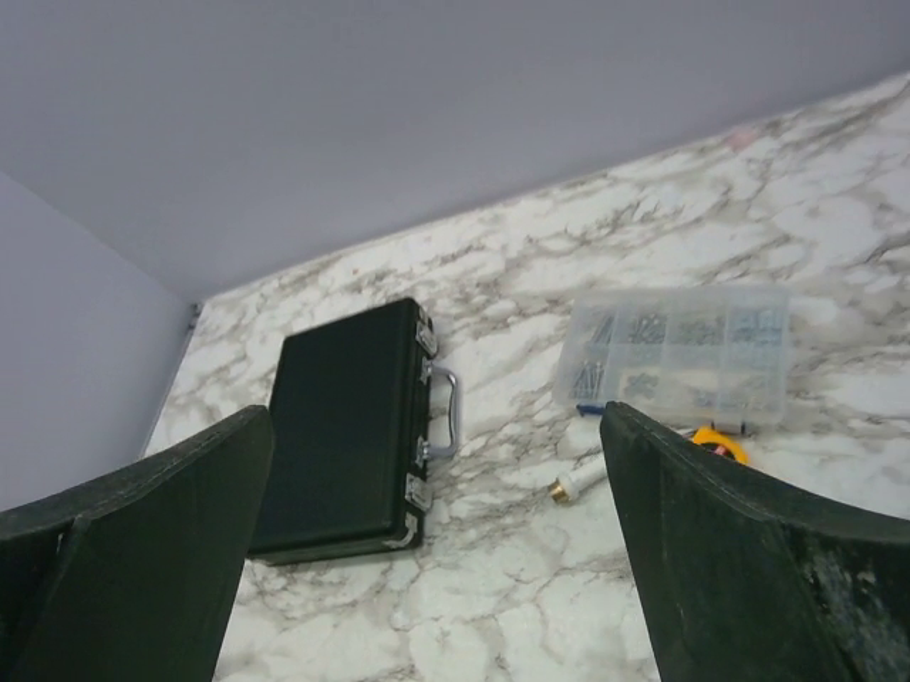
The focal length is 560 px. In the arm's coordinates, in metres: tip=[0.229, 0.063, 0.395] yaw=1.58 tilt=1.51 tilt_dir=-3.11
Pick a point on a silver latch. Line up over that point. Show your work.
Silver latch: at (418, 493)
Where the gripper would land: (674, 633)
Error right in the image ≈ -0.218 m
Error up in the image ≈ 0.145 m
Image right, in the arm's axes = (cos(yaw), sin(yaw)) = (cos(1.58), sin(1.58)) = (-0.009, 1.000)
Image up, in the arm's axes = (-sin(yaw), cos(yaw)) = (-1.000, -0.009)
Move = error right × image right + error up × image up = -0.218 × (-0.009, 1.000) + 0.145 × (-1.000, -0.009) = (-0.143, -0.219) m
Target = tip + move = (0.229, 0.063) + (-0.143, -0.219) = (0.086, -0.156) m
Length of the move = √((-0.143)² + (-0.219)²) = 0.262 m
Lined up already (within 0.02 m)? 0.262 ≥ 0.02, so no
